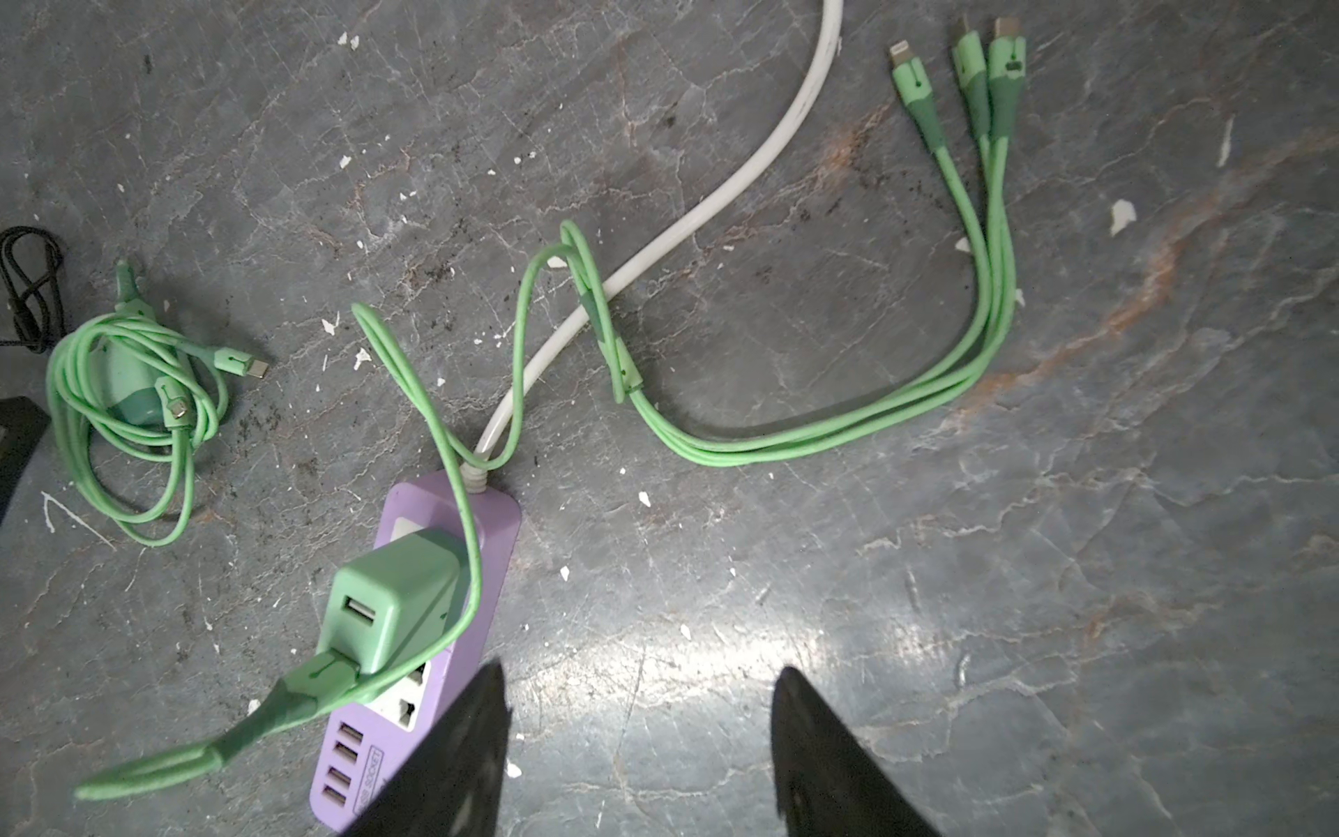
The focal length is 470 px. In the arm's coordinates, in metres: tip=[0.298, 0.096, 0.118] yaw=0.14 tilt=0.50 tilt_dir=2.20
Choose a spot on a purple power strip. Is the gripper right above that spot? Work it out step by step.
Purple power strip: pixel (365, 748)
Spot straight below the gripper: (700, 535)
Error right in the image ≈ -0.146 m
Error up in the image ≈ -0.091 m
Image right, in the arm's axes = (cos(yaw), sin(yaw)) = (cos(0.14), sin(0.14)) = (0.990, 0.140)
Image up, in the arm's axes = (-sin(yaw), cos(yaw)) = (-0.140, 0.990)
Move = error right × image right + error up × image up = -0.146 × (0.990, 0.140) + (-0.091) × (-0.140, 0.990) = (-0.132, -0.111) m
Target = tip + move = (0.298, 0.096) + (-0.132, -0.111) = (0.166, -0.015) m
Distance to move = √((-0.132)² + (-0.111)²) = 0.172 m
Lined up (within 0.02 m)? 0.172 ≥ 0.02, so no
